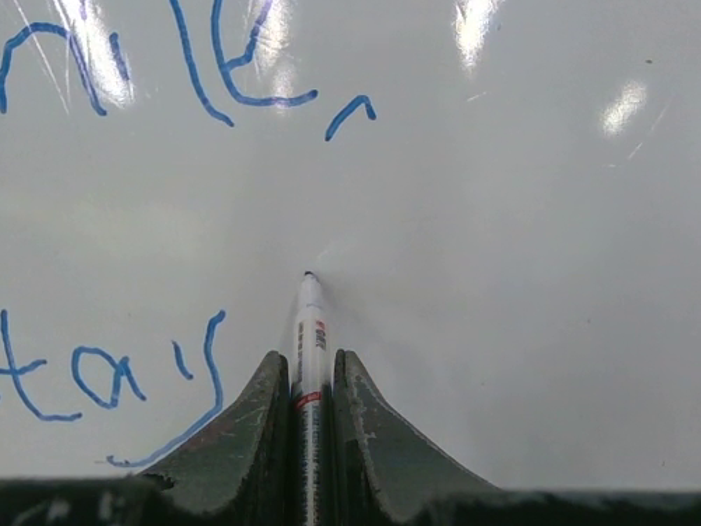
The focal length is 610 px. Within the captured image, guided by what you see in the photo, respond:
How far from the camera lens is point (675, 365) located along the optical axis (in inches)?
8.43

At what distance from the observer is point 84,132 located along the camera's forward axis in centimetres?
20.6

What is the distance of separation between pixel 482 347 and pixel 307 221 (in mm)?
77

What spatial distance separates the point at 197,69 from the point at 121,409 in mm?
137

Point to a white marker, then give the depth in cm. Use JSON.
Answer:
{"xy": [309, 363], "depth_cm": 14.2}

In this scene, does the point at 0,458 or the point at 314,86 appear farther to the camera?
the point at 0,458

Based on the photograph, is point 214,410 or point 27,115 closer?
point 27,115

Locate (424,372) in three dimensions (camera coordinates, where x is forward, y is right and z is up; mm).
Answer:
(223, 27, -41)

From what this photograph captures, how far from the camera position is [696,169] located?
0.193 metres

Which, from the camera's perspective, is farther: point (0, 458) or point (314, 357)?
point (0, 458)

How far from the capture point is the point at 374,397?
110 mm

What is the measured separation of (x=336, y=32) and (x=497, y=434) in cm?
15.4

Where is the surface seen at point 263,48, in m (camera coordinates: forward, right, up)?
(0.193, -0.028, 0.068)

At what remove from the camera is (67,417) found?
243 mm

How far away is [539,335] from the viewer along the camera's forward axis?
0.706ft

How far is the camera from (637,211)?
0.653 ft

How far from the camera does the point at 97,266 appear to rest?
222 mm

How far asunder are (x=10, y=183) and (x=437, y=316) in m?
0.160
